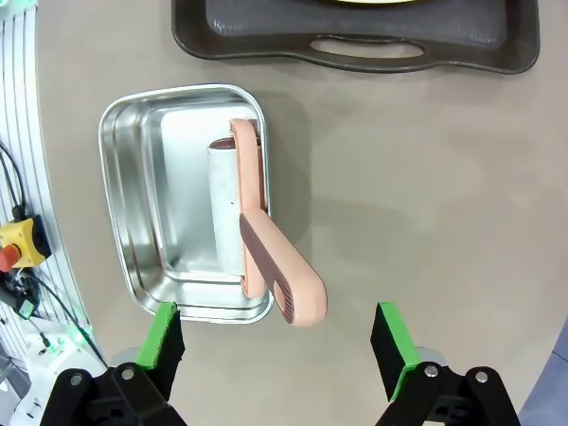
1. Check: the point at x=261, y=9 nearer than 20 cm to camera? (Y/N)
N.
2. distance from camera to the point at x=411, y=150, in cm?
26.5
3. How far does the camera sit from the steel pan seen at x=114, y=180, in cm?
24.4
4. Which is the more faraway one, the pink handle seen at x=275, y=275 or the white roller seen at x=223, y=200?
white roller
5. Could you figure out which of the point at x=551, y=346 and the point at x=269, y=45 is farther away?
point at x=551, y=346
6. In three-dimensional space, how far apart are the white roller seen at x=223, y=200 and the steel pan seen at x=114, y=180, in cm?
9.0
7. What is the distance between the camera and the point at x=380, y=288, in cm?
31.0
